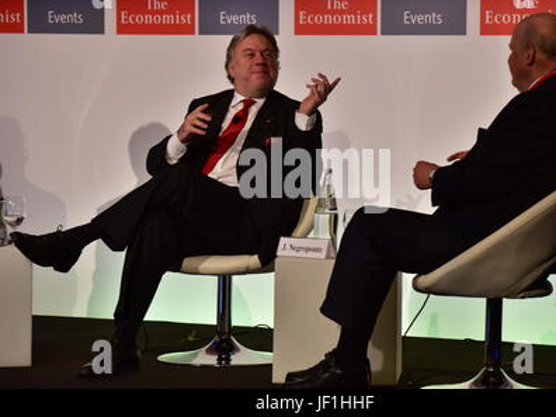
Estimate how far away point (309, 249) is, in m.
7.884
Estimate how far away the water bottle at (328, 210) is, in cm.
869.8
